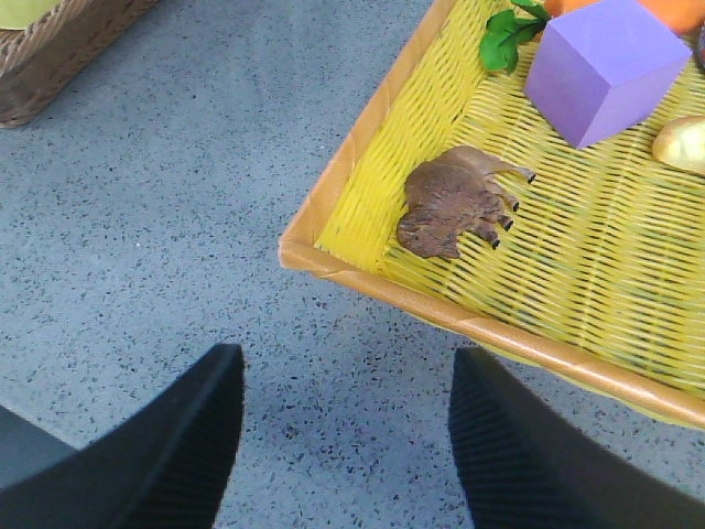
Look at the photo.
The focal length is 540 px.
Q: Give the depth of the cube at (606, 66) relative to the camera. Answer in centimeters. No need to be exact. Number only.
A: 30
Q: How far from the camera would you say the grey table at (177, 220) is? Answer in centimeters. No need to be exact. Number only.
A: 33
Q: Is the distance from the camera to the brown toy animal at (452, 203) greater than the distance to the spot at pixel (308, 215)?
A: Yes.
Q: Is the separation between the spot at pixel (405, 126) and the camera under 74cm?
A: Yes.
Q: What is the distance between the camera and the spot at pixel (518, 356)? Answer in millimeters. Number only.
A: 216
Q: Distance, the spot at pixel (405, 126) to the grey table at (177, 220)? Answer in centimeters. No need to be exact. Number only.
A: 15
